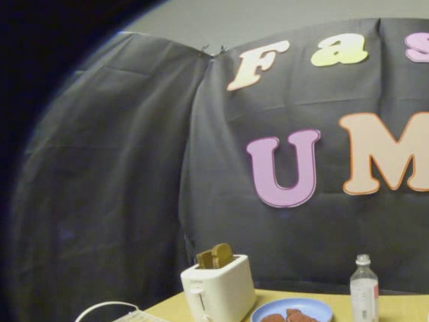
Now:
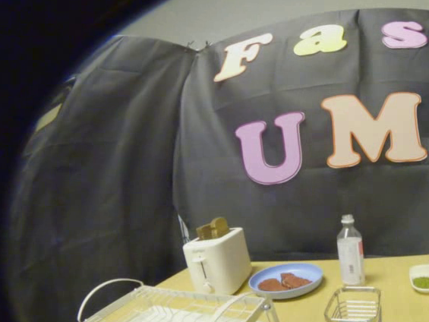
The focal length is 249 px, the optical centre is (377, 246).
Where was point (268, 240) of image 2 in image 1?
[276, 266]
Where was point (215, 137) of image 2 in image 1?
[225, 151]
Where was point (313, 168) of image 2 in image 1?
[328, 193]
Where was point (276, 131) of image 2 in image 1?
[289, 150]
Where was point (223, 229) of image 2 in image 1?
[226, 258]
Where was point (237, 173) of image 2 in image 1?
[247, 192]
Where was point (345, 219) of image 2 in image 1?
[361, 260]
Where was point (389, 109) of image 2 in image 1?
[412, 131]
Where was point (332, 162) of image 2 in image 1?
[348, 188]
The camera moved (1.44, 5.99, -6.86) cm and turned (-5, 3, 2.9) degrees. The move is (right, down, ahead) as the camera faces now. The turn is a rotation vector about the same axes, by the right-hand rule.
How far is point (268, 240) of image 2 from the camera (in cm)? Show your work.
In image 1: (276, 266)
Lens distortion: too large to triangulate
Depth by eye ≈ 92.4 cm
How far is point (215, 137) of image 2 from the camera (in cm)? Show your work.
In image 1: (225, 151)
Lens distortion: too large to triangulate
Depth by eye ≈ 78.6 cm
